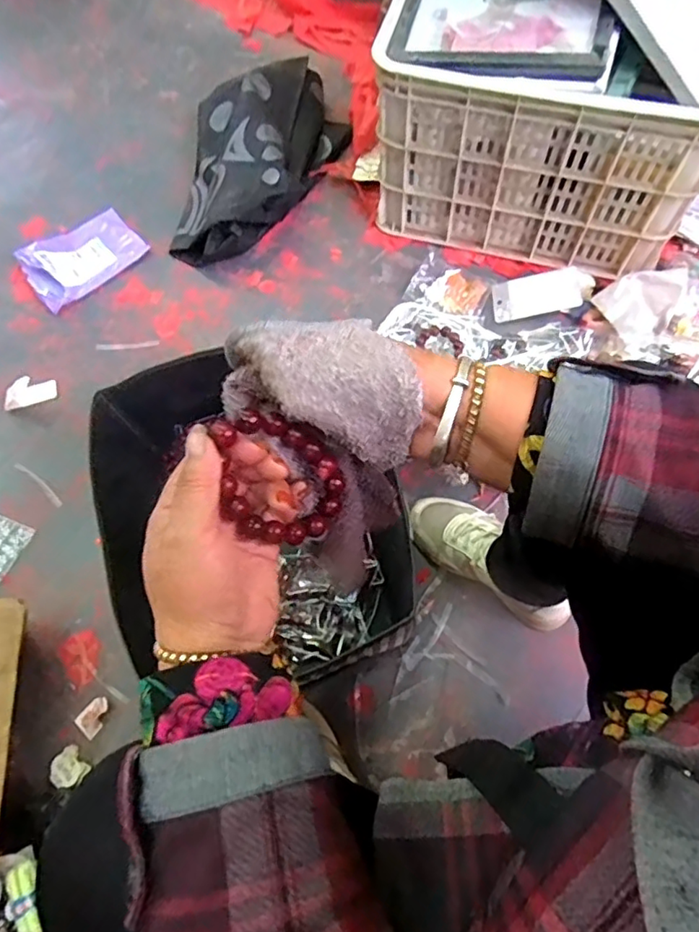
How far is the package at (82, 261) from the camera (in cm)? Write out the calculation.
Edges: (30, 286), (130, 227)
True span ≈ 20.9 cm
Span in pixels = sqrt((130 - 30)^2 + (286 - 227)^2) = 116 px
Focal length ≈ 570 px
Distance from the camera = focal length * true span / span in pixels = 570 * 20.9 / 116 = 102.7 cm
